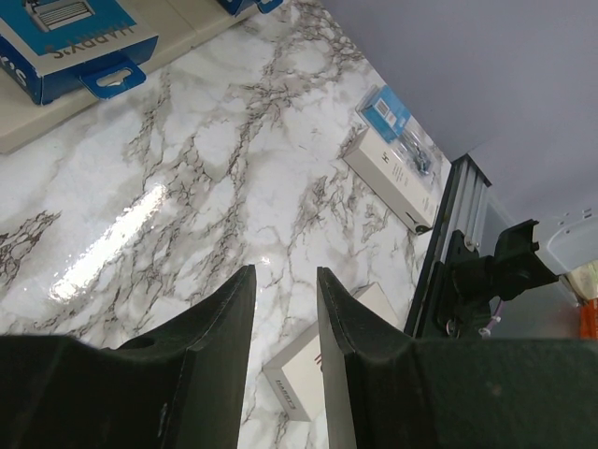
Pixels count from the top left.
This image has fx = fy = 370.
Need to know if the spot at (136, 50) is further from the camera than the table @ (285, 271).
no
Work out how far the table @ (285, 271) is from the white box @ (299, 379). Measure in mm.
Roughly 114 mm.
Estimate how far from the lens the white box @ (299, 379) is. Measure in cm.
Around 32.8 cm.
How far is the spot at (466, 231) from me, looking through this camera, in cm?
Estimated at 67.1 cm.
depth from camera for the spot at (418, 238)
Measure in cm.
Roughly 57.2 cm from the viewpoint.
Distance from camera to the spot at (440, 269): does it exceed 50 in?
no
